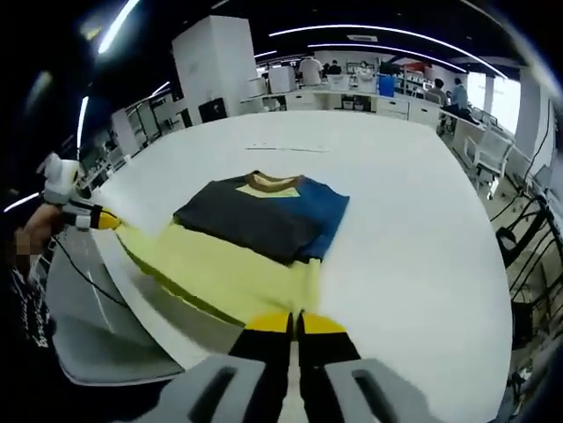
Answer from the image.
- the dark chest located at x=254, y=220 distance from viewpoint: 32 cm
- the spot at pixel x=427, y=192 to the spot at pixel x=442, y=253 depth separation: 10 cm
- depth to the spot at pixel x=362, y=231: 28 cm
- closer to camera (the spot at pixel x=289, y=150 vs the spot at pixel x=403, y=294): The spot at pixel x=403, y=294
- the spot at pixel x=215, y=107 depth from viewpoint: 214 cm
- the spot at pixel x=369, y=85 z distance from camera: 162 cm
